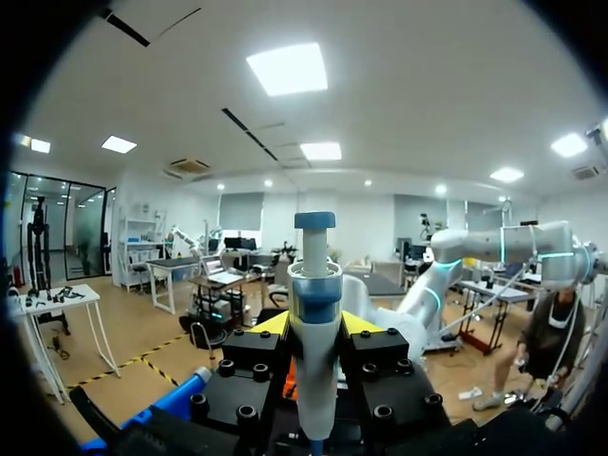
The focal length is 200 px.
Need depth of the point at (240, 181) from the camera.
About 455.5 cm
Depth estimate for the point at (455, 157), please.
About 250.7 cm
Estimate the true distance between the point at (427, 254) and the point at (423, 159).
About 280.5 cm
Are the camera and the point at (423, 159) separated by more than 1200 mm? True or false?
True
